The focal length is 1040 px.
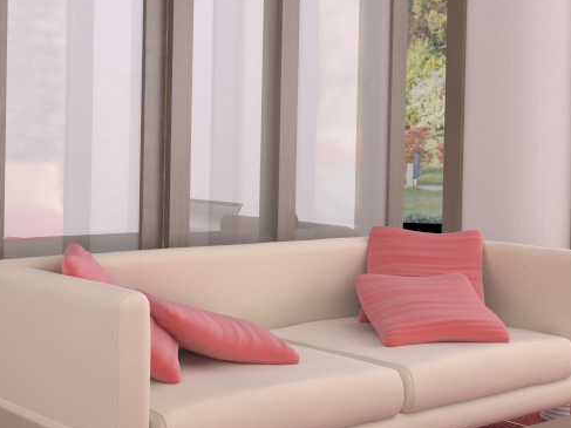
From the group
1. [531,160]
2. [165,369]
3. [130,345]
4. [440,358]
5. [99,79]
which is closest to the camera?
[130,345]

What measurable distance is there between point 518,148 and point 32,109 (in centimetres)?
300

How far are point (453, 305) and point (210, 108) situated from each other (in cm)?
123

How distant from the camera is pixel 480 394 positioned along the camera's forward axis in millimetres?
3708

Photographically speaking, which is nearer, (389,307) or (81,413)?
(81,413)

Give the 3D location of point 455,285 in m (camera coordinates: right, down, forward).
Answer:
(0.66, 0.28, 4.13)

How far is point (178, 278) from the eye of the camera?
3774mm

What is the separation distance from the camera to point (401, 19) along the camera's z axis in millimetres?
4874

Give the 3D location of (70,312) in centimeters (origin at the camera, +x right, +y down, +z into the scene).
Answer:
(-59, 27, 286)

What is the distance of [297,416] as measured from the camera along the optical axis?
309 centimetres

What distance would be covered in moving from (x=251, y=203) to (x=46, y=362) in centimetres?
160

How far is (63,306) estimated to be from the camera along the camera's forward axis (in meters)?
2.89

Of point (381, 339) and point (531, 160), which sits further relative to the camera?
point (531, 160)

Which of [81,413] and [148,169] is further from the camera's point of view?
[148,169]

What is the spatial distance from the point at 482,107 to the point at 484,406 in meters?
2.56

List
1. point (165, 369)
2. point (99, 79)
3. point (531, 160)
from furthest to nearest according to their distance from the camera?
point (531, 160)
point (99, 79)
point (165, 369)

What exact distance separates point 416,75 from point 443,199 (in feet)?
3.25

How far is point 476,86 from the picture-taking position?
594cm

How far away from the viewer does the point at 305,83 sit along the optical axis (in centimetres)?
450

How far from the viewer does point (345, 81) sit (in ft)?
15.3

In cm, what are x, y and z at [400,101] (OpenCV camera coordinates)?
(54, -53, 491)

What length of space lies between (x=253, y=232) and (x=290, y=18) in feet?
3.03

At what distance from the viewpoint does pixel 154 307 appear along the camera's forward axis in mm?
3290
